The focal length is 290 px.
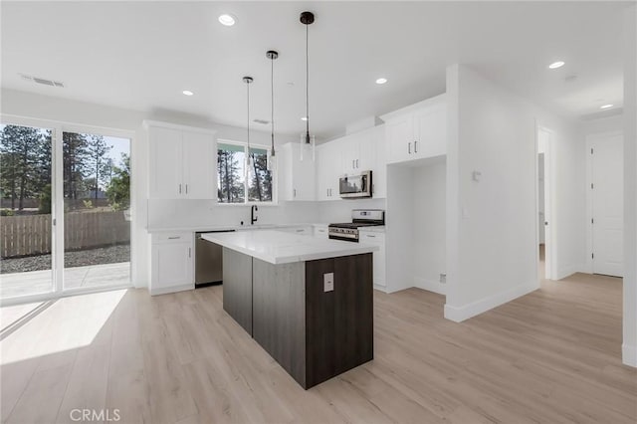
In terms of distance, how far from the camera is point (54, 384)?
2049mm

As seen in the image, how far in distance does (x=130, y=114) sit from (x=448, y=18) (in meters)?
4.52

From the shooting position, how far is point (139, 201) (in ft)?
14.9

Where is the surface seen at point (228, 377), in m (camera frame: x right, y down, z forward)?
(-0.67, 1.23, 2.13)

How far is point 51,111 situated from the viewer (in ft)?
13.0

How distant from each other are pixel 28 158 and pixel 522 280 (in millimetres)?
7065

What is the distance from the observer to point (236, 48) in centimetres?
276

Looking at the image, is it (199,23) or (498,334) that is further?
(498,334)

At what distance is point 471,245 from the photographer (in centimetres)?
325

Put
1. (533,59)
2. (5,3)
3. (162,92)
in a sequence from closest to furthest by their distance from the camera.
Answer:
(5,3) < (533,59) < (162,92)

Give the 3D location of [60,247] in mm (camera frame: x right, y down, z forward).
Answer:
(-3682, 504, 4086)

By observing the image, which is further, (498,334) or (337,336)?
(498,334)

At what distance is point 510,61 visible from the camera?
3029 millimetres

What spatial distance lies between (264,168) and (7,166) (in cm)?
367

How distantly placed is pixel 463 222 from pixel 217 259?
365cm

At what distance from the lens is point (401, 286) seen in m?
4.37

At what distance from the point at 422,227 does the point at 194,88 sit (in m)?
3.78

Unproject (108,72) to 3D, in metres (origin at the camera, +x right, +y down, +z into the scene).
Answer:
(-2.36, -1.57, 3.22)

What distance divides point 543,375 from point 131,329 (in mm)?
3714

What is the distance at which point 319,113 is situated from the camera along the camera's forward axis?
4.74 m

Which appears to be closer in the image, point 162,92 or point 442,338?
point 442,338

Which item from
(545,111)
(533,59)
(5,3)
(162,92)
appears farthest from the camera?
(545,111)

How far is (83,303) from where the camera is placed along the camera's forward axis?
3.83m
